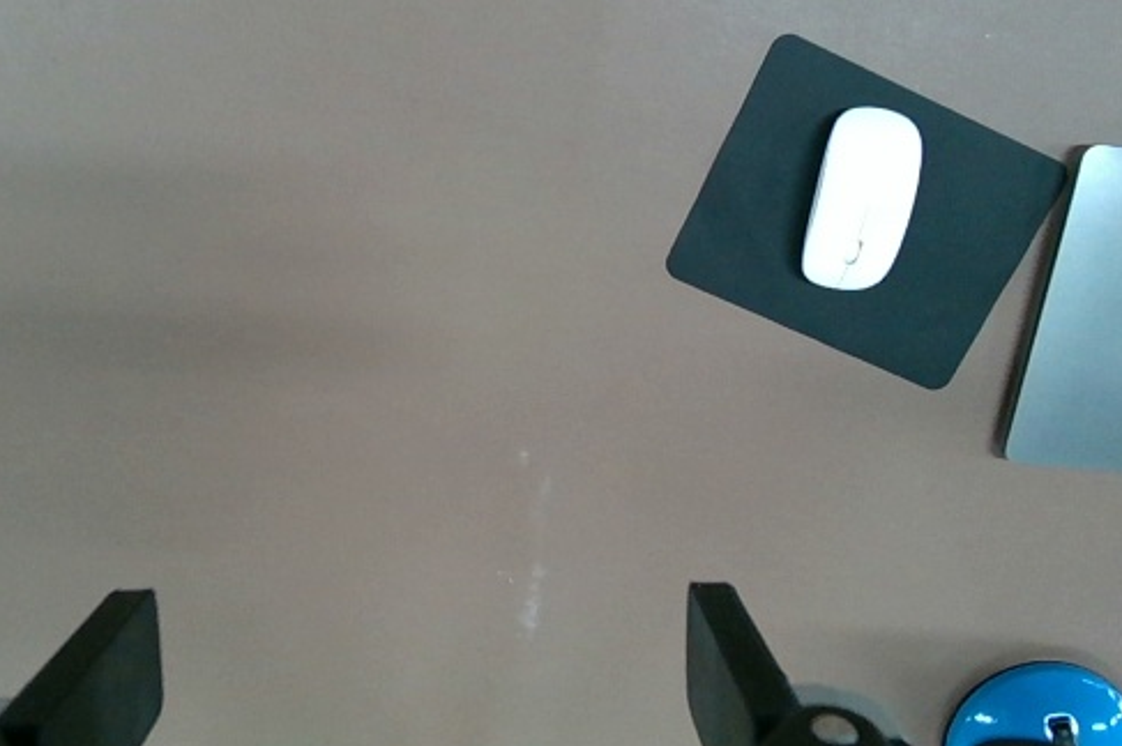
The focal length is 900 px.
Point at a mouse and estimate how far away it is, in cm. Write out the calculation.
Location: (862, 203)
Opposite edges: (843, 289), (885, 109)
Size in pixels = √((885 - 843)² + (289 - 109)²) = 185 px
Physical size ≈ 11.1 cm
Distance from the camera = focal length × physical size / size in pixels = 900 × 11.1 / 185 = 54.0 cm
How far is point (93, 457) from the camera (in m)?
0.593
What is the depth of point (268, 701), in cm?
64.1
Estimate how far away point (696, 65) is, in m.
0.535
